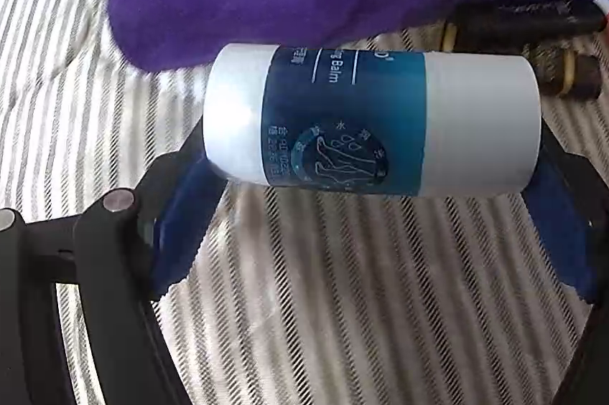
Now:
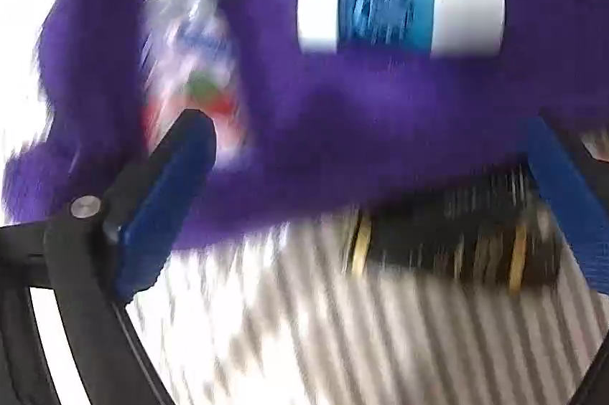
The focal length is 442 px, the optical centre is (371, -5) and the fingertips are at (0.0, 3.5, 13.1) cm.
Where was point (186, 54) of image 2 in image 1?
out of view
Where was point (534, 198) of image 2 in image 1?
[581, 25]
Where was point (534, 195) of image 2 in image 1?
[581, 22]
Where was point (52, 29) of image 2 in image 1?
out of view
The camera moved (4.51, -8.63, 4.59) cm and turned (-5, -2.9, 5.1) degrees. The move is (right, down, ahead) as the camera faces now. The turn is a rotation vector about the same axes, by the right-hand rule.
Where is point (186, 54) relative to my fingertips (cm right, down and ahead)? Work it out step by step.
Match in image 1: out of view, so can't triangulate
Depth by eye ~ 14.5 cm
Right of the camera ~ -6.5 cm
Down from the camera ~ 2.1 cm
Offset = (right, down, depth) - fingertips = (-6.5, 2.1, 14.5) - (0.0, 3.5, 13.1) = (-6.5, -1.4, 1.4) cm
Would closing now pinch that exact spot? no
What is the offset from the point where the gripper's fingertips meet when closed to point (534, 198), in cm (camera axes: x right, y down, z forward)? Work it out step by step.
Match in image 1: (581, 25)
Lens distortion: too large to triangulate
Depth by eye ~ 13.7 cm
Right of the camera ~ 5.8 cm
Down from the camera ~ 7.2 cm
Offset = (right, down, depth) - fingertips = (5.8, 7.2, 13.7) - (0.0, 3.5, 13.1) = (5.8, 3.7, 0.6) cm
Would closing now pinch that exact spot? no
